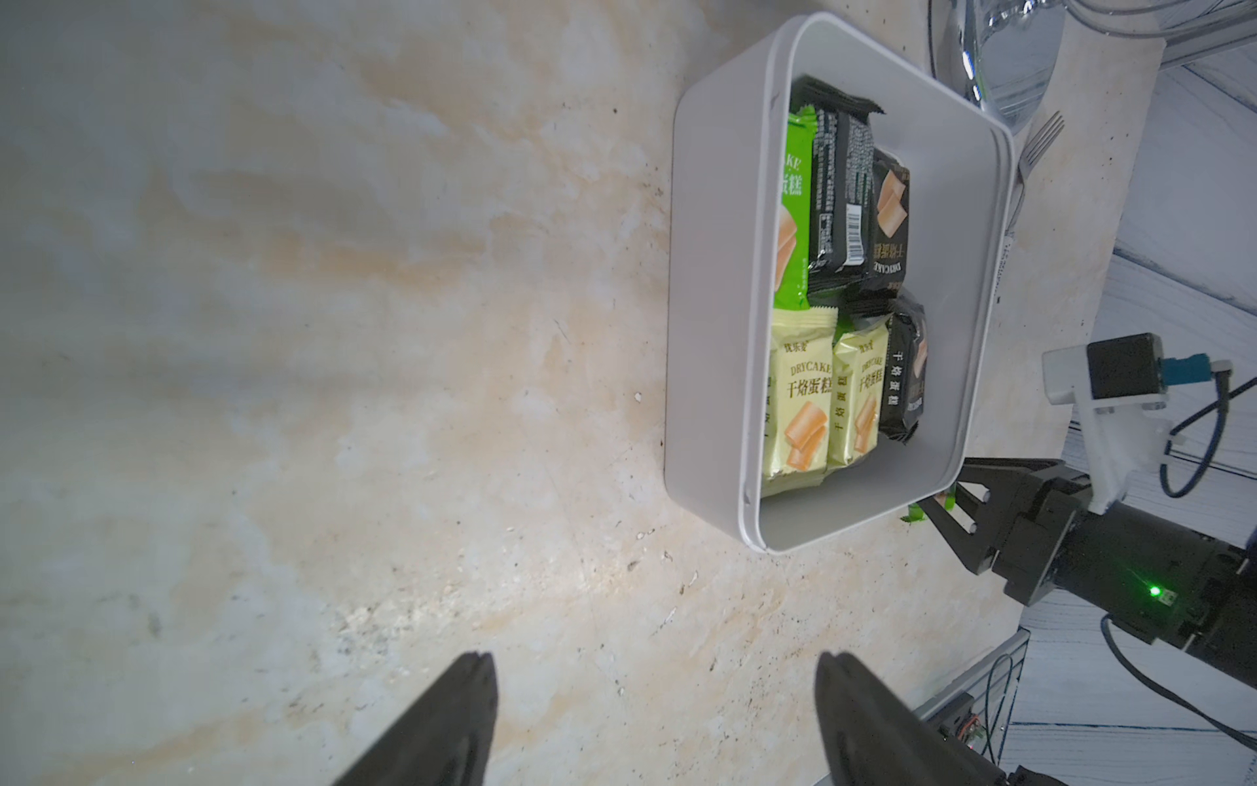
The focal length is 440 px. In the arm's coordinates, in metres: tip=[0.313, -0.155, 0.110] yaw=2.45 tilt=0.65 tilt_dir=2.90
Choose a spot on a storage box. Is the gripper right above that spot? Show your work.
Storage box: pixel (949, 143)
Going straight down, the gripper lands at: (500, 503)
Gap right in the picture ≈ 0.233 m
Gap up in the picture ≈ 0.151 m
Picture right, in the arm's axes = (cos(yaw), sin(yaw)) = (cos(2.45), sin(2.45)) = (-0.770, 0.638)
Picture up, in the arm's axes = (-sin(yaw), cos(yaw)) = (-0.638, -0.770)
Move = gap right × picture right + gap up × picture up = 0.233 × (-0.770, 0.638) + 0.151 × (-0.638, -0.770) = (-0.276, 0.032) m
Goal = tip + move = (0.313, -0.155) + (-0.276, 0.032) = (0.037, -0.123) m
Length of the move = √((-0.276)² + 0.032²) = 0.278 m
Lined up (within 0.02 m)? 0.278 ≥ 0.02, so no
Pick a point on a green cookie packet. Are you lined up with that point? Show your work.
Green cookie packet: pixel (801, 124)
Going straight down, the gripper lands at: (500, 503)
Gap right in the picture ≈ 0.119 m
Gap up in the picture ≈ 0.139 m
Picture right, in the arm's axes = (cos(yaw), sin(yaw)) = (cos(2.45), sin(2.45)) = (-0.770, 0.638)
Picture up, in the arm's axes = (-sin(yaw), cos(yaw)) = (-0.638, -0.770)
Move = gap right × picture right + gap up × picture up = 0.119 × (-0.770, 0.638) + 0.139 × (-0.638, -0.770) = (-0.180, -0.031) m
Goal = tip + move = (0.313, -0.155) + (-0.180, -0.031) = (0.133, -0.186) m
Length of the move = √((-0.180)² + (-0.031)²) = 0.183 m
Lined up (within 0.02 m)? 0.183 ≥ 0.02, so no
